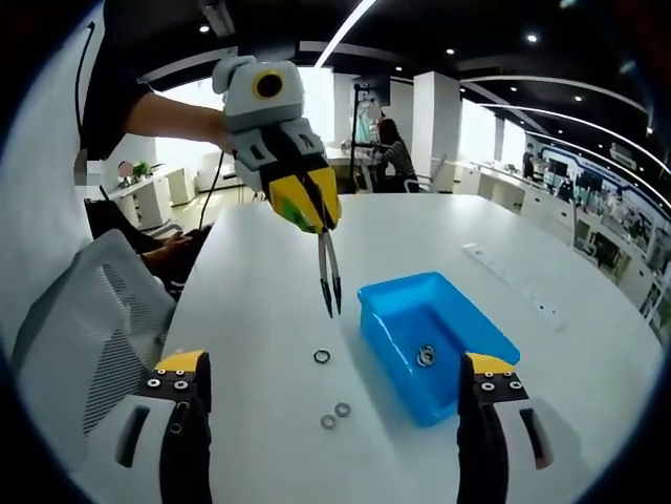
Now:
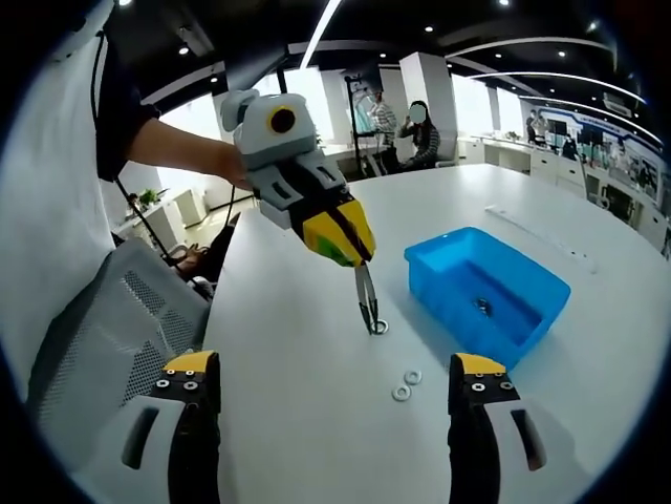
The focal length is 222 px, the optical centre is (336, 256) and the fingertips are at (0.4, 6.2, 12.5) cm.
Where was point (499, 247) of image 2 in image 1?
[458, 297]
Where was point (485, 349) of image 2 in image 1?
[415, 399]
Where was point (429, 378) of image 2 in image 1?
[358, 413]
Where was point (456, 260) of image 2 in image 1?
[413, 304]
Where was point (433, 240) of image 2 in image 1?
[391, 282]
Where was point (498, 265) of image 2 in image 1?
[454, 315]
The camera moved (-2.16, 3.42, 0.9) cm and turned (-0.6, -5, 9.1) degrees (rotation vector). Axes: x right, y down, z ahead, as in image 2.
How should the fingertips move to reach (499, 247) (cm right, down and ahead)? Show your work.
In image 1: (458, 297)
Lens distortion: too large to triangulate
Depth ≈ 21.7 cm
Right of the camera ≈ 19.8 cm
Down from the camera ≈ -1.1 cm
Offset = (right, down, depth) - fingertips = (19.8, -1.1, 21.7) - (0.4, 6.2, 12.5) = (19.4, -7.3, 9.2) cm
Between the fingers? no
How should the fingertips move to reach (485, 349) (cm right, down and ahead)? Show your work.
In image 1: (415, 399)
Lens distortion: too large to triangulate
Depth ≈ 14.0 cm
Right of the camera ≈ 12.2 cm
Down from the camera ≈ 7.6 cm
Offset = (right, down, depth) - fingertips = (12.2, 7.6, 14.0) - (0.4, 6.2, 12.5) = (11.8, 1.4, 1.5) cm
Between the fingers? no
